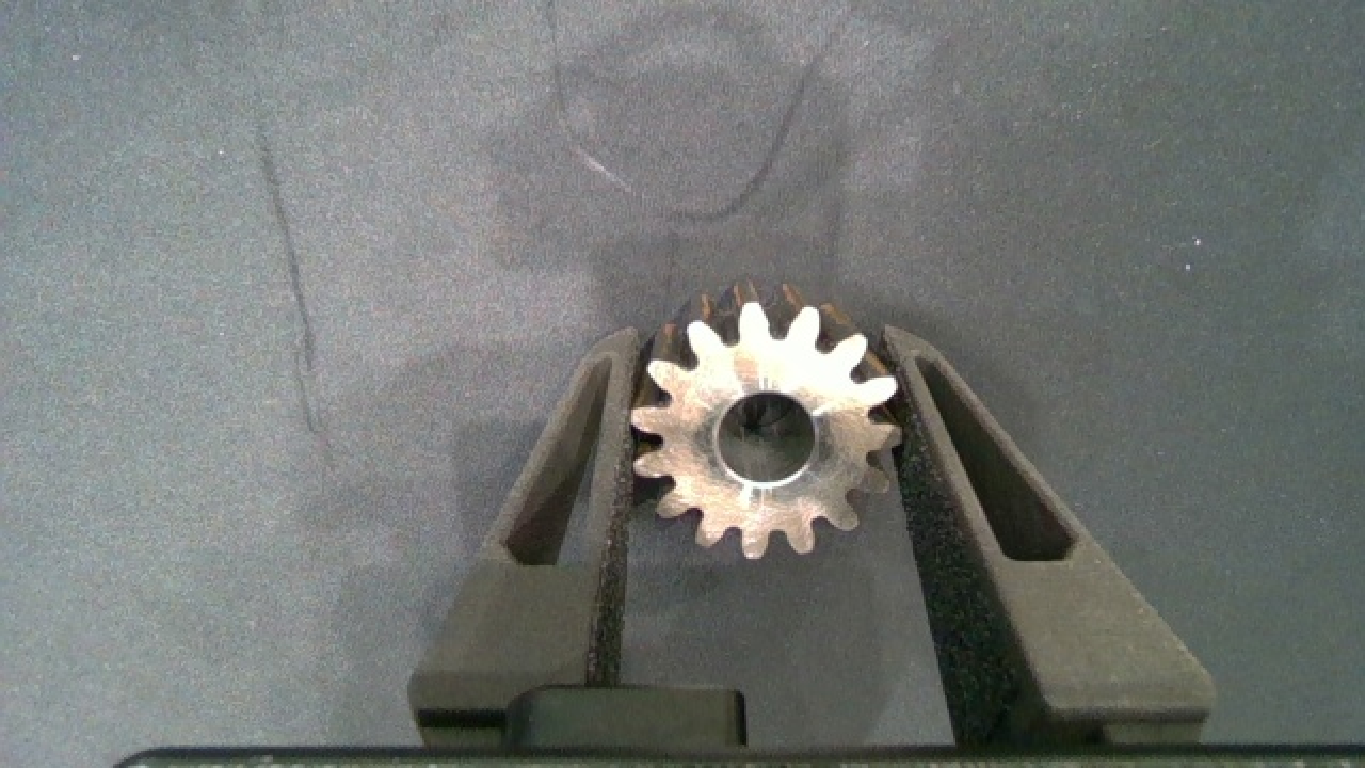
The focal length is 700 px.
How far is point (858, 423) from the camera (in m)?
0.10
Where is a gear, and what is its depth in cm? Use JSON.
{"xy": [764, 425], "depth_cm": 10.7}
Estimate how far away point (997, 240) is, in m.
0.12
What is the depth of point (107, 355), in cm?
12.8
